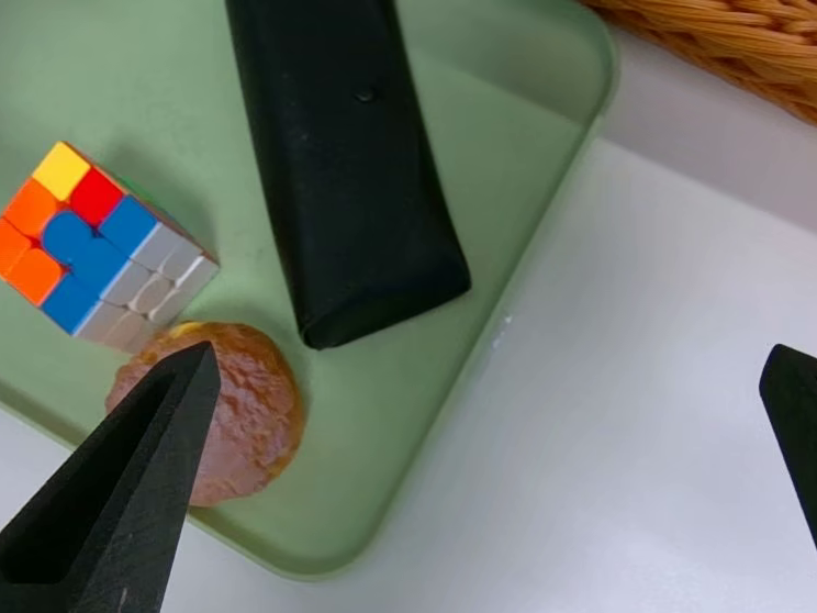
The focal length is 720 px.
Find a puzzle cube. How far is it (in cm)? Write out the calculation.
Location: (96, 256)
Endpoints: (48, 317), (143, 198)
Apparent size = √((143 - 48)² + (317 - 198)²) = 152 px
True size ≈ 5.8 cm
Distance from the camera = focal length × true size / apparent size = 720 × 5.8 / 152 = 27.5 cm
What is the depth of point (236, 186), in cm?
32.0
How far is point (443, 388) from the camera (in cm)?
30.2
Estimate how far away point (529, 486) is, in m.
0.30
